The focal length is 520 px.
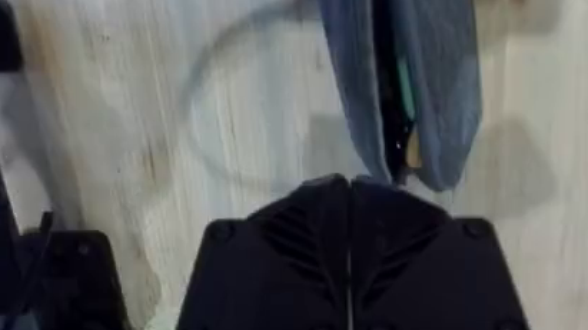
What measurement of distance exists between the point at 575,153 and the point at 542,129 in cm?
2.9

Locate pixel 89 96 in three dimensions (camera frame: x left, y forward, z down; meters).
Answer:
(0.138, 0.371, -0.047)

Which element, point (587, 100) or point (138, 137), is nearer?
point (587, 100)

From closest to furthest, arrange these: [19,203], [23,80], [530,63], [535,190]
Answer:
[530,63] → [535,190] → [23,80] → [19,203]

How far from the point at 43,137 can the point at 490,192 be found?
31.6 centimetres

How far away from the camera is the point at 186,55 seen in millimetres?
350

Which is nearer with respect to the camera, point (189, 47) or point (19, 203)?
point (189, 47)

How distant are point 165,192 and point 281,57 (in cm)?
13.2

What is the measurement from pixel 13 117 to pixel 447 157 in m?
0.299

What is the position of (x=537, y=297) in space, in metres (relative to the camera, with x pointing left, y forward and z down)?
(-0.182, 0.377, 0.100)

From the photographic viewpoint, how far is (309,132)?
0.357 meters

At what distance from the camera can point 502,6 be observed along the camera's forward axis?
310mm

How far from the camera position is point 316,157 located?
0.363 meters

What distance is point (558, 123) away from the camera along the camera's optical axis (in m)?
0.329

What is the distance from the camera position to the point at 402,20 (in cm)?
23.7

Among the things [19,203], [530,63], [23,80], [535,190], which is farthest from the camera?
[19,203]

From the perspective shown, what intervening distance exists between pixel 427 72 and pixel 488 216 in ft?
0.512

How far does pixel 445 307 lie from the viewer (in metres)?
0.120

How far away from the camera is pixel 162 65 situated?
0.355m

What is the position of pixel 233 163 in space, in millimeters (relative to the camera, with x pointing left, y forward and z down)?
(41, 373, -1)

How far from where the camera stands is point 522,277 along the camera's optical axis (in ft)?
1.224

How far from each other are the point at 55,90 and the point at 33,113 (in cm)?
2.5
